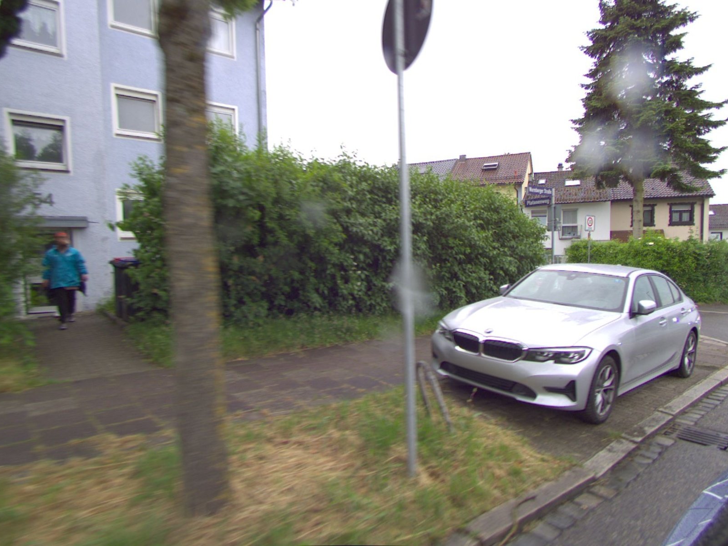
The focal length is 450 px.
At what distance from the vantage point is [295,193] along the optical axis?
272 inches

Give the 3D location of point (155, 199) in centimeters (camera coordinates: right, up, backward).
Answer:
(-308, 105, -659)

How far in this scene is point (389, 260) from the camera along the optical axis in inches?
342

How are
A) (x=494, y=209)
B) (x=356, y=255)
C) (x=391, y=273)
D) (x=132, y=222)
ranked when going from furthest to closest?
(x=494, y=209), (x=391, y=273), (x=356, y=255), (x=132, y=222)

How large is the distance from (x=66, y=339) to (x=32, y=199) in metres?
5.29

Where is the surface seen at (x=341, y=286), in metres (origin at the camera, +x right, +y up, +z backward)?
(-0.46, -0.27, -9.33)

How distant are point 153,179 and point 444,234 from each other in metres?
6.02

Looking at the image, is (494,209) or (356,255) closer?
(356,255)

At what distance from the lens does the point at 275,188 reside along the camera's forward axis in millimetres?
6948

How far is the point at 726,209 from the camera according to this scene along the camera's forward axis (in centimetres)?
5734

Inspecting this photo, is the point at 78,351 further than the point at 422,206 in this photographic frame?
No

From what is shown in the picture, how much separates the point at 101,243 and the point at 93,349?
19.8ft

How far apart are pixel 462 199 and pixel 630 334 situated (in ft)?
19.8

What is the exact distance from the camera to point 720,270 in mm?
17281

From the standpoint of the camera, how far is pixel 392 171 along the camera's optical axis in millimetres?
9318

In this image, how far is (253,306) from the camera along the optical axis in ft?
22.2

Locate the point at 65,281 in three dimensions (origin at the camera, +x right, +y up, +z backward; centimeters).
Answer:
(-515, -14, -768)

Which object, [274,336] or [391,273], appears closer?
[274,336]

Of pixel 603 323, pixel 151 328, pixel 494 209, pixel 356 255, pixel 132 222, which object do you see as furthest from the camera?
pixel 494 209

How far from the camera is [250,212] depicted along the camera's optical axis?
20.8ft

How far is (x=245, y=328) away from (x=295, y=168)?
107 inches

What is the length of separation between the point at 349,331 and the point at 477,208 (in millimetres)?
4812

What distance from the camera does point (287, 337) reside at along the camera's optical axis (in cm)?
676
